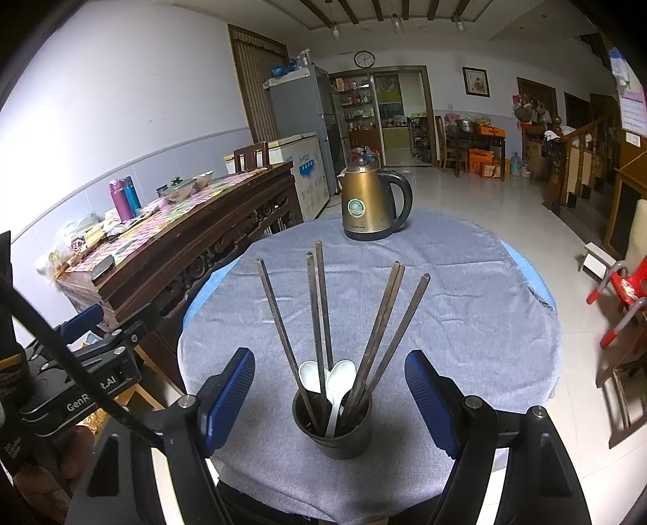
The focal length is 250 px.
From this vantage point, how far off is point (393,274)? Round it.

roughly 8 inches

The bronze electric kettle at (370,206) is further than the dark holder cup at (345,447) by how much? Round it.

roughly 17 inches

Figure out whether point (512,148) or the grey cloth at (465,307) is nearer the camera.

the grey cloth at (465,307)

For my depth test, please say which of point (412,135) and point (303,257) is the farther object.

point (412,135)

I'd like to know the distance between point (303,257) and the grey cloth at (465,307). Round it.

roughly 17 inches

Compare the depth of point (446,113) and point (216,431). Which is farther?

point (446,113)

